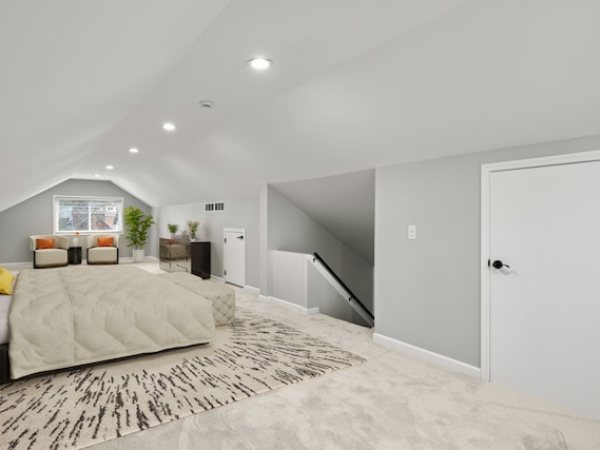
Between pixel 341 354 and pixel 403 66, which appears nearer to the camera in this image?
pixel 403 66

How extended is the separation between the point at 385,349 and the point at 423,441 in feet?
5.00

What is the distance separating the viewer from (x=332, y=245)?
6227 millimetres

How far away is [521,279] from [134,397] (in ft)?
9.52

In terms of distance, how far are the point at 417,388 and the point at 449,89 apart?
215 centimetres

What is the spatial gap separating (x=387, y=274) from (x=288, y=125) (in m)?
1.81

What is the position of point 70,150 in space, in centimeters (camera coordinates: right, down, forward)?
(-272, -89, 422)

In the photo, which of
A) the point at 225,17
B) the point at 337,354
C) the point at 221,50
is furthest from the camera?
the point at 337,354

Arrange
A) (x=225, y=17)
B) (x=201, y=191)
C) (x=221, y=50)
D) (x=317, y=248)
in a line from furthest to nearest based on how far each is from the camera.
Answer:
(x=201, y=191) > (x=317, y=248) > (x=221, y=50) > (x=225, y=17)

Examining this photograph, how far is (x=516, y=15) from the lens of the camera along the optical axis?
1.85 meters

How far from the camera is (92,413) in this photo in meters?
2.25

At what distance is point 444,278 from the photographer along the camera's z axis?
3193 millimetres

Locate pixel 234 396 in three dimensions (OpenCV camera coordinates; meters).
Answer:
(-0.46, 1.20, 2.51)

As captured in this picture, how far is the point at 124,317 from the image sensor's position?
3.04 m

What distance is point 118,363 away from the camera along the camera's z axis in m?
3.09

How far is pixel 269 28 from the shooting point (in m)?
2.04

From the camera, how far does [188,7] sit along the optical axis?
1.63 metres

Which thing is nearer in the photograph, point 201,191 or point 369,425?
point 369,425

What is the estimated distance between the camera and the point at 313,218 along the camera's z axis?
596cm

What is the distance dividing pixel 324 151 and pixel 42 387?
3.20m

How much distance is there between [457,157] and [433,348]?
66.3 inches

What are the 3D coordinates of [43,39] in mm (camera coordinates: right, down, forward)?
(-854, -618, 1185)
